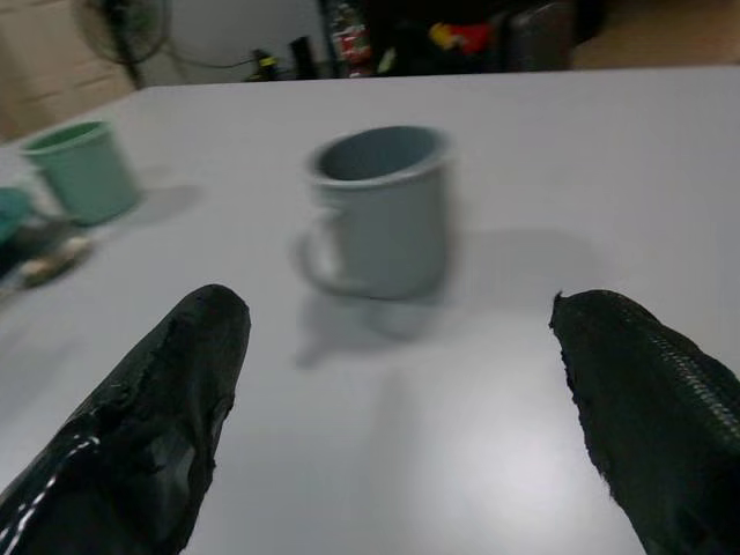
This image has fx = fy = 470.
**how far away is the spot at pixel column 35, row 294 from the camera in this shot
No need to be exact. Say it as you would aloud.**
fourteen inches

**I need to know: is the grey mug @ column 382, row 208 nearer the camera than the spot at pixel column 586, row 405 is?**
no

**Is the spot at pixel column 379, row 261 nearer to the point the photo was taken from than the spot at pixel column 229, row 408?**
no

